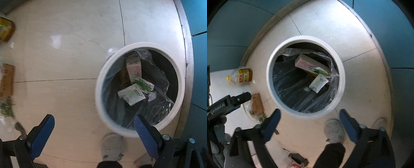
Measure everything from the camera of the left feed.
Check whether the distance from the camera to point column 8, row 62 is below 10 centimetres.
no
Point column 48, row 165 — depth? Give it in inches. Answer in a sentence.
The distance from the camera to point column 48, row 165 is 12.7 inches.
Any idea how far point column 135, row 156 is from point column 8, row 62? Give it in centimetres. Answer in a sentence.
Between point column 135, row 156 and point column 8, row 62, the distance is 57.6 centimetres.
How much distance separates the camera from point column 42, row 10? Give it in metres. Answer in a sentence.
The camera sees point column 42, row 10 at a depth of 0.228 metres.
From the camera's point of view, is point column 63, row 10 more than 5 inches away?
yes
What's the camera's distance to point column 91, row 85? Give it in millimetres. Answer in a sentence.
The camera is separated from point column 91, row 85 by 266 millimetres.
